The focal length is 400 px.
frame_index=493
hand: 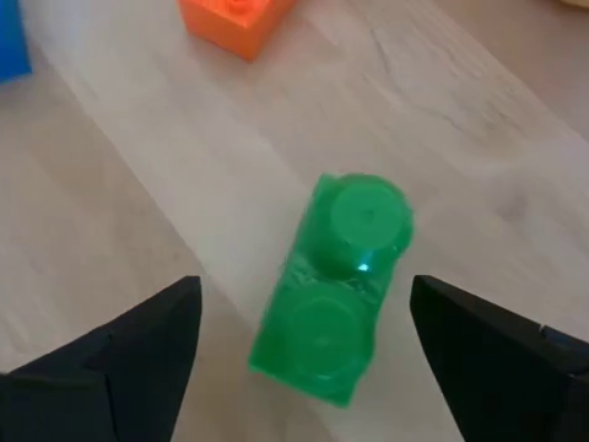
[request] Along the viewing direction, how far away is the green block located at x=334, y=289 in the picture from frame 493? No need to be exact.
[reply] 104 millimeters
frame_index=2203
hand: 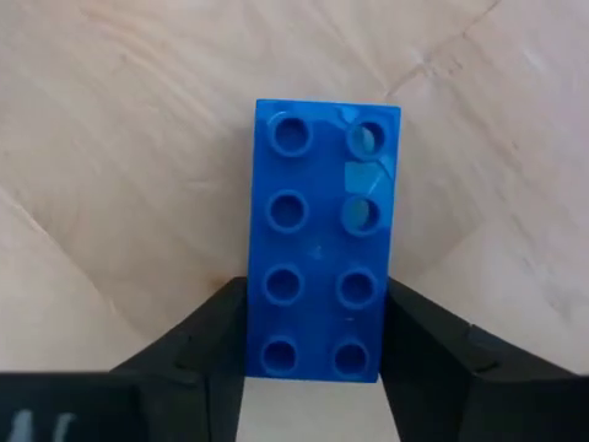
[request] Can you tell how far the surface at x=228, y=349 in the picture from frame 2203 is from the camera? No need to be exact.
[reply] 72 millimeters
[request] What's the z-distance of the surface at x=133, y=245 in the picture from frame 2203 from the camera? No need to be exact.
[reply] 100 millimeters
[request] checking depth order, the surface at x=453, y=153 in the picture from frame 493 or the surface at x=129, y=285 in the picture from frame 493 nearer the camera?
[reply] the surface at x=129, y=285 in the picture from frame 493
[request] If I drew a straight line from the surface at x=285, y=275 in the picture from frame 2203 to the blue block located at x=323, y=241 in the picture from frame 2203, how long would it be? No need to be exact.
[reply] 11 millimeters
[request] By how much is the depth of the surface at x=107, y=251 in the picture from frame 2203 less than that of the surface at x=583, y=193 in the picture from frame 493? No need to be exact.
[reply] 51 millimeters
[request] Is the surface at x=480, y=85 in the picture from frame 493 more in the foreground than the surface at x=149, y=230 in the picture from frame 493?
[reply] no
